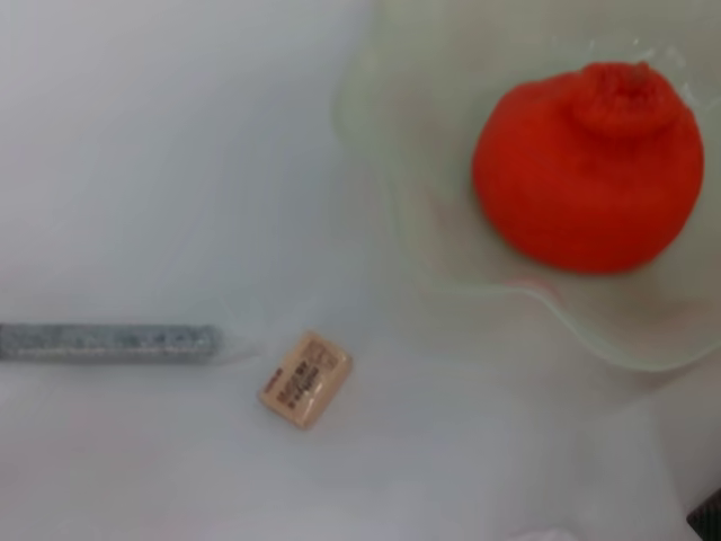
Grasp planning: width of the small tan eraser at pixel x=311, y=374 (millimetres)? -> 22mm
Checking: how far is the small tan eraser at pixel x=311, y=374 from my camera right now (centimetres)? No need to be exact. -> 25cm
